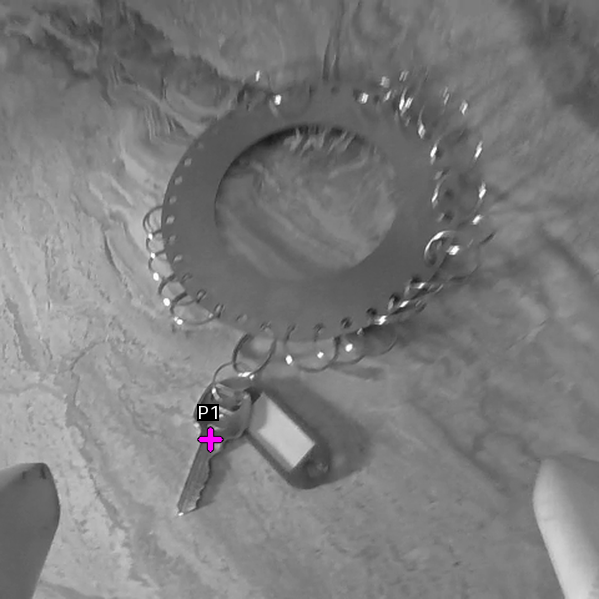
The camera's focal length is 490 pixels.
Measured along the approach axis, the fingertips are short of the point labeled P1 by 9 cm.
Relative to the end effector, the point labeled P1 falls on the left.
